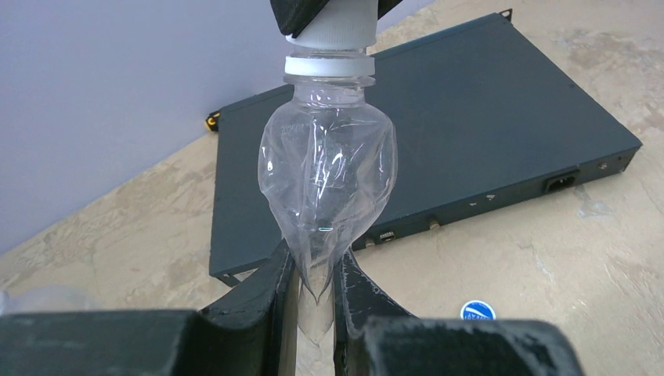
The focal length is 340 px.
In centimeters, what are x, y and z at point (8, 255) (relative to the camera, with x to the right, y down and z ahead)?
(-52.2, 10.5, 53.2)

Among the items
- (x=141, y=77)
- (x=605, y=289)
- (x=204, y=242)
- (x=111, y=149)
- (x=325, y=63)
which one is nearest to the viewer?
(x=325, y=63)

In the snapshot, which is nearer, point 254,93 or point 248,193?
point 248,193

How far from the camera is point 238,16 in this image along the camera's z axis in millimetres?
493

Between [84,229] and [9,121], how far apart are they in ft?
0.574

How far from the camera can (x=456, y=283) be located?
1.068 feet

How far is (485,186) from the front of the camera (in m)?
0.329

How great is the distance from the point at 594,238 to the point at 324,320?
31.5cm

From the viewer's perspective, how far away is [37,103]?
1.443ft

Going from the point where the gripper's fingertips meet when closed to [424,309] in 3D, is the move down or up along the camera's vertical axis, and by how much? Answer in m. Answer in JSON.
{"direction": "down", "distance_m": 0.090}

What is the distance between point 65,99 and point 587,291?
0.644 meters

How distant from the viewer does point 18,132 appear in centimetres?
45.0

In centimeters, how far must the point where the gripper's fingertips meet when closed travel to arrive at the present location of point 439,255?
23.3

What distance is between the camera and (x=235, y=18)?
1.618 feet

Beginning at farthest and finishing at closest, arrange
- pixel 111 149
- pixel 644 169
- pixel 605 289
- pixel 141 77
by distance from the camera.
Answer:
pixel 111 149, pixel 141 77, pixel 644 169, pixel 605 289

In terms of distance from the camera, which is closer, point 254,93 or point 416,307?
point 416,307

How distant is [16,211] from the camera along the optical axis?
1.679ft

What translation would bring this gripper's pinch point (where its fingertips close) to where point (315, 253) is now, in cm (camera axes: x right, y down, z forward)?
(0.0, -0.3, -3.7)

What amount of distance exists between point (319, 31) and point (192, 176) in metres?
0.474

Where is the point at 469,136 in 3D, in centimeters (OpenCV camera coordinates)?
(14.6, -5.8, 37.0)

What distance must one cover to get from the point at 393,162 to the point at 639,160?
1.210ft

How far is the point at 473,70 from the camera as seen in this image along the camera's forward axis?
43.0 centimetres

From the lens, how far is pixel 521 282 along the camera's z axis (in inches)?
12.24

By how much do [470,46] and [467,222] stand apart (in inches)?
10.03

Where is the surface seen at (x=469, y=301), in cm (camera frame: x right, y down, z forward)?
(12.4, 10.4, 31.3)

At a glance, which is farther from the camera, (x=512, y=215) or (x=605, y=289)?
(x=512, y=215)

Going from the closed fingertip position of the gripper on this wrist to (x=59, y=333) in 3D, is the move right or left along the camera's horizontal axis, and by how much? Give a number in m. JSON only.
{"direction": "left", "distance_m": 0.019}
